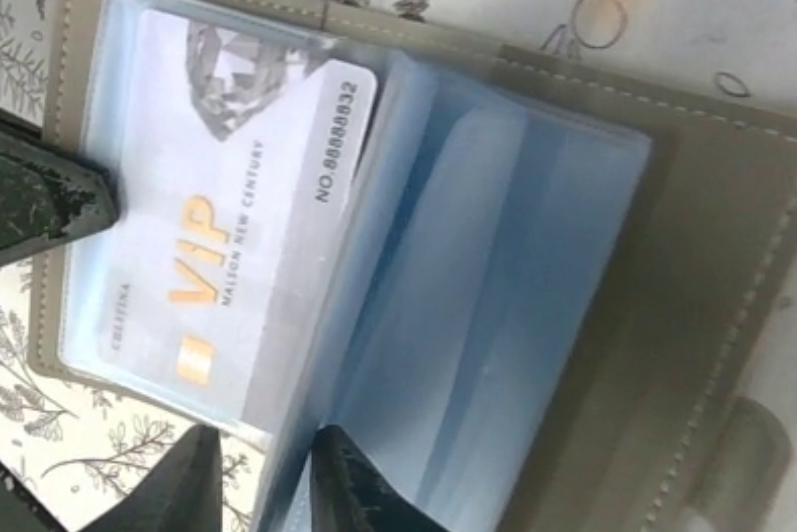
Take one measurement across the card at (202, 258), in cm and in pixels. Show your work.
Real span ≈ 8.5 cm
Endpoints: (163, 398), (265, 38)
Apparent span = √((265 - 163)² + (398 - 38)²) = 374 px
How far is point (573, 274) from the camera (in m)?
0.15
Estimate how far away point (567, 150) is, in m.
0.15
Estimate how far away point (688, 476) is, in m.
0.15
